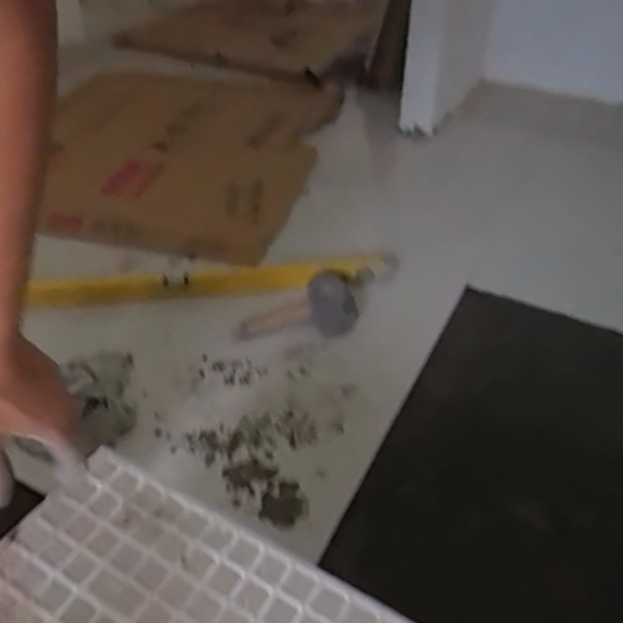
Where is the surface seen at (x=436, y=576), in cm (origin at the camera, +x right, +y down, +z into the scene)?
(22.4, 47.3, 112.5)

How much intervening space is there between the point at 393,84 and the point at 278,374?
1.22 meters

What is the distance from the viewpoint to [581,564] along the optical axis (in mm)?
982

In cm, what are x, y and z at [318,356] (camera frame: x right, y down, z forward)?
(1.3, 8.2, 114.5)

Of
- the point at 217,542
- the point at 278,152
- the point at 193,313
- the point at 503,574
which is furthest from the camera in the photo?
the point at 278,152

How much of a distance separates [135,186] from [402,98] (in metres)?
0.82

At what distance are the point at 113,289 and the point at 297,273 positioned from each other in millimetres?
377

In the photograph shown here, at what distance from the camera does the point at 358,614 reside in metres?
0.51

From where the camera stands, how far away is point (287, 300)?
122.4cm

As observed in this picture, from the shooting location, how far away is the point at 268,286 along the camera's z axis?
4.181 ft

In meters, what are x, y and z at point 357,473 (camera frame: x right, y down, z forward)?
(0.071, 0.248, 0.964)

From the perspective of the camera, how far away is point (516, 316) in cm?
133.3

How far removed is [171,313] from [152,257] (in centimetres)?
22.6

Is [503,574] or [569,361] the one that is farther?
[569,361]

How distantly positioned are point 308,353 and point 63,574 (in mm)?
672

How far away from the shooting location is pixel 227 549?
550 mm

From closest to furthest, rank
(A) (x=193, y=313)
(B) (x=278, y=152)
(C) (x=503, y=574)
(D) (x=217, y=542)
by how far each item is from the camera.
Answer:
(D) (x=217, y=542) → (C) (x=503, y=574) → (A) (x=193, y=313) → (B) (x=278, y=152)

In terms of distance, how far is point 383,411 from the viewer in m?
1.04

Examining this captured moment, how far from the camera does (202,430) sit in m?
1.04

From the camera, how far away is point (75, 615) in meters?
0.51

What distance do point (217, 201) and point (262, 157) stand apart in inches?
7.42

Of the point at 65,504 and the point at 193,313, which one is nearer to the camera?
the point at 65,504
